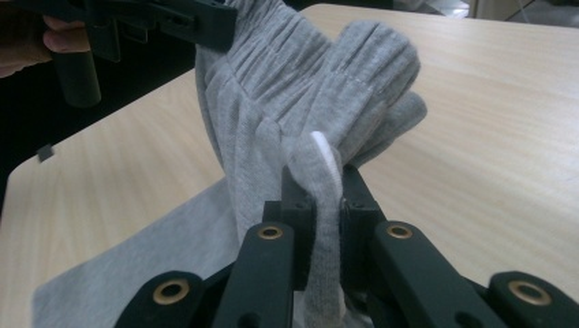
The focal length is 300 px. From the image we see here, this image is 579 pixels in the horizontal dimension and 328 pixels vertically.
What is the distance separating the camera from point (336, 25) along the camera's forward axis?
0.468 m

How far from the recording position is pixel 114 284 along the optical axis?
9.18 inches

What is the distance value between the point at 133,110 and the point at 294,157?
1.416 feet

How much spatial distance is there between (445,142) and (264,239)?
224 mm

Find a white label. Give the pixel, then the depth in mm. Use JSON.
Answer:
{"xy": [327, 160], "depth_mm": 87}

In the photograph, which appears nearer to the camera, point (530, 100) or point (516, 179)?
point (516, 179)

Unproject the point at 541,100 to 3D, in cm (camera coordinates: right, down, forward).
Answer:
(21.1, -5.3, 24.7)

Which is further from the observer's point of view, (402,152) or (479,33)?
(479,33)

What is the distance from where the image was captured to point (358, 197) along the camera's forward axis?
0.270 feet

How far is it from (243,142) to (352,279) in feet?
0.286

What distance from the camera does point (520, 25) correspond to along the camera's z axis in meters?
0.330

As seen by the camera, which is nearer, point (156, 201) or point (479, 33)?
point (156, 201)

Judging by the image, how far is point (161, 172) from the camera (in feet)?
1.046

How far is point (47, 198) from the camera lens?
1.125 feet

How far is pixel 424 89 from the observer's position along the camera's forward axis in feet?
0.972

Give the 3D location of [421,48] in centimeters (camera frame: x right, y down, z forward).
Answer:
(15.7, -13.6, 35.0)

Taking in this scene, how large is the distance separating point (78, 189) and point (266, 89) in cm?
30.9

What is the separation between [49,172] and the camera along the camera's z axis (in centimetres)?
38.5
